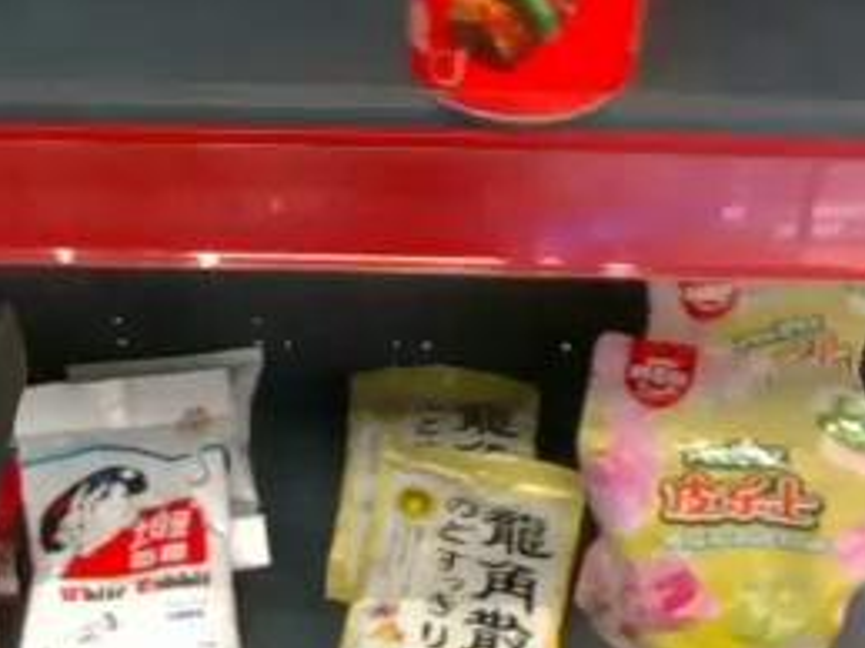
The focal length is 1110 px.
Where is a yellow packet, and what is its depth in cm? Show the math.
Pixel: (462, 582)
Edge pixels: (365, 569), (561, 612)
Size in pixels = √((561 - 365)² + (612 - 569)²) = 201 px
Physical size ≈ 11.6 cm
Distance = focal length × physical size / size in pixels = 1110 × 11.6 / 201 = 64.1 cm
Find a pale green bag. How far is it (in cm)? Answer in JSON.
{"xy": [743, 499], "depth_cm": 55.8}
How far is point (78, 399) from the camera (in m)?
0.703
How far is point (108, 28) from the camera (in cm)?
34.4
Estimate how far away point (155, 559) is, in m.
0.643
